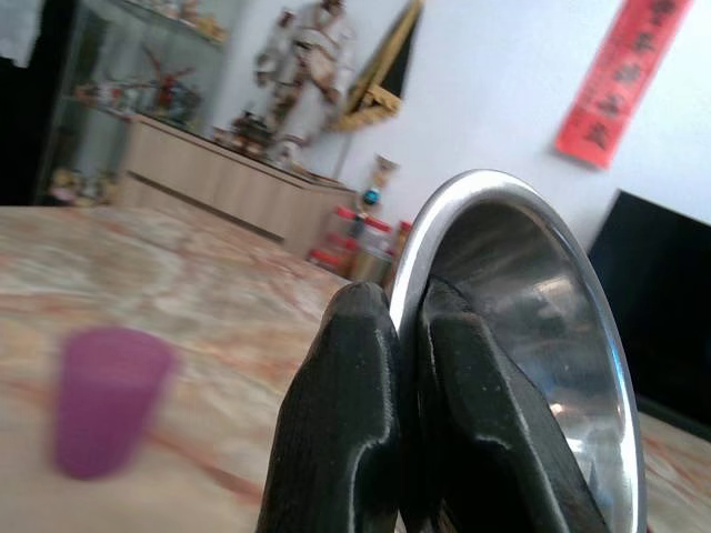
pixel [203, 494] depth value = 298 mm.
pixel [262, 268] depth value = 889 mm.
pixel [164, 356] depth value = 281 mm.
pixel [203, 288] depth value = 653 mm.
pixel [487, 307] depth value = 166 mm.
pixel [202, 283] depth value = 671 mm.
